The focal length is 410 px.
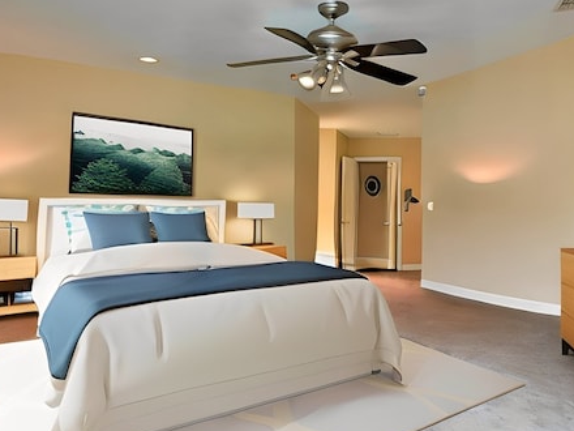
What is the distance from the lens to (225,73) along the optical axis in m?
4.84

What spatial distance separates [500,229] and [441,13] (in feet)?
7.91

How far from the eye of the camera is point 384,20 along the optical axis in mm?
3266

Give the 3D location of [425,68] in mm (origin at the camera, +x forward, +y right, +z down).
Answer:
(4449, 1601, -1691)

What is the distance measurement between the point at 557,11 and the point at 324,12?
195cm

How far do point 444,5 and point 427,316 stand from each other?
9.27 feet

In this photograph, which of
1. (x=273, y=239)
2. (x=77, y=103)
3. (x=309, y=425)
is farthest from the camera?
(x=273, y=239)

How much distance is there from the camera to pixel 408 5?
3023mm

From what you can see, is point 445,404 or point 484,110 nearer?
point 445,404

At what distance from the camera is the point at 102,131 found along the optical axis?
187 inches

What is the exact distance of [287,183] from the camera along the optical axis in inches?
225

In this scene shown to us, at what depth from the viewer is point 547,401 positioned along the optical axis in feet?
7.03

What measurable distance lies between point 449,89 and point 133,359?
181 inches

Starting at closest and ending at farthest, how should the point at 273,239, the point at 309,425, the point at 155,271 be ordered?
the point at 309,425 < the point at 155,271 < the point at 273,239

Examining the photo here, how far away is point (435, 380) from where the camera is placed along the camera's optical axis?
2474 mm

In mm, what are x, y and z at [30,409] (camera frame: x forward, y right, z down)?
(2363, -1327, 1014)

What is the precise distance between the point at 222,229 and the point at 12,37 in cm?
273

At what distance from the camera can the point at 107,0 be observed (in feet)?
10.7

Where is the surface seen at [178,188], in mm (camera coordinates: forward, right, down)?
(5091, -1282, -330)

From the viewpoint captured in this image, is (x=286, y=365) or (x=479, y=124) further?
(x=479, y=124)

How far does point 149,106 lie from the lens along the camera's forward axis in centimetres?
500

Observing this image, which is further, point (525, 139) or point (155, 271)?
point (525, 139)

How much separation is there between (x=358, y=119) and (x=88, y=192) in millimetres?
4138
